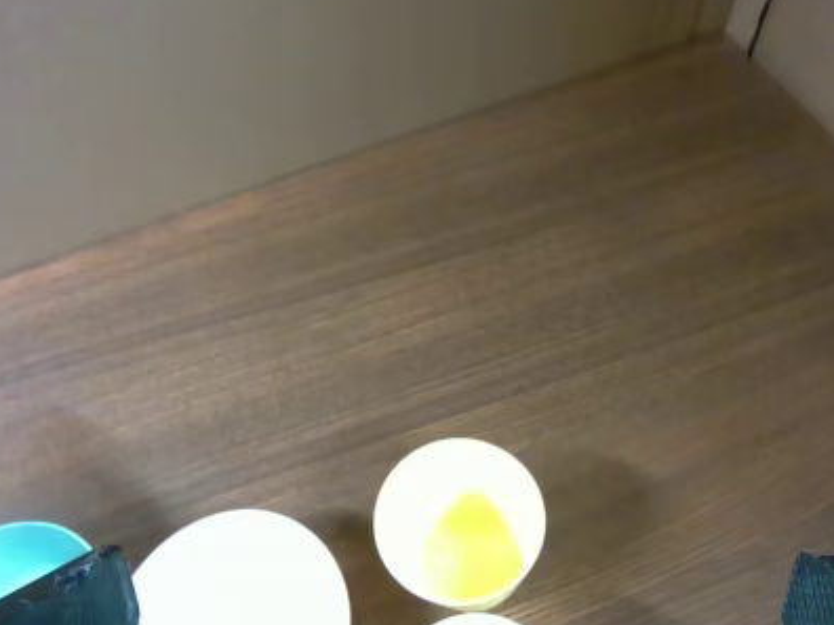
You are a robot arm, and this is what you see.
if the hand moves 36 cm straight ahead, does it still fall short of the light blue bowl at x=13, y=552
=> No
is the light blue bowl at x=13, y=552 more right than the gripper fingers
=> No
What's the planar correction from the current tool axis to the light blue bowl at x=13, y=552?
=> Left 25.1 cm, down 18.7 cm
